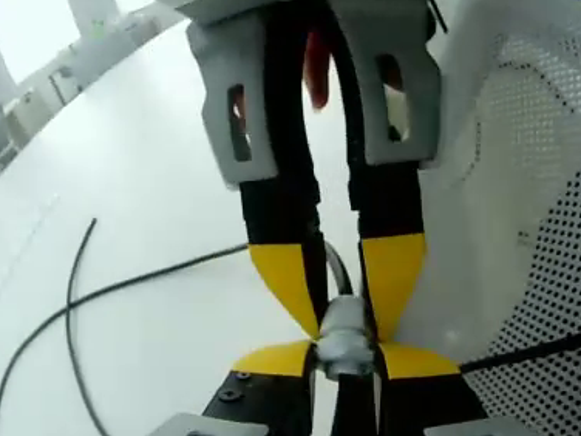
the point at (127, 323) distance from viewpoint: 0.292 meters.
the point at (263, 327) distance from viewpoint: 0.261 meters.
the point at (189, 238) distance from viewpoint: 0.352 meters.
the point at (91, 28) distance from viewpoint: 2.037 meters.
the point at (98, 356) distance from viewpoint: 0.271 meters.
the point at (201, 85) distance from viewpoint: 0.670 meters.
